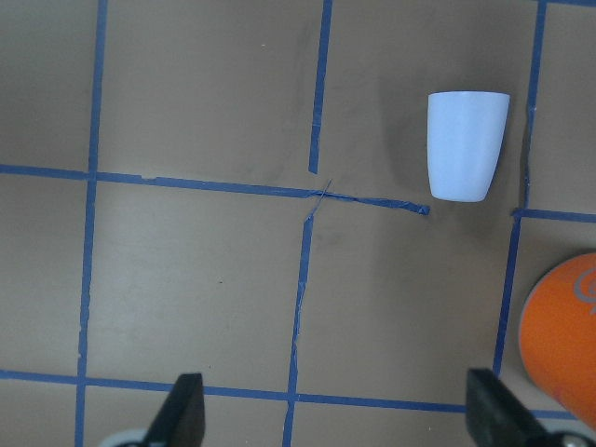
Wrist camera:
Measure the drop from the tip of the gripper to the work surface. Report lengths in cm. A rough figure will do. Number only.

33

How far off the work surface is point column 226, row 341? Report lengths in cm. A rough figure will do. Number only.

0

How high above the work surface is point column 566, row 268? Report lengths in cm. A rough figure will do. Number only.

3

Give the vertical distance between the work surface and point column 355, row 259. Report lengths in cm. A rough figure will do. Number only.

0

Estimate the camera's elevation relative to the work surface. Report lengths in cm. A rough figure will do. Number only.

49

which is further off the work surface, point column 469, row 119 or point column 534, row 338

point column 469, row 119

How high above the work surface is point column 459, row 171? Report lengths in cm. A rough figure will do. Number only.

6

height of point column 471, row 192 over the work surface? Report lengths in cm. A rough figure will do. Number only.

6

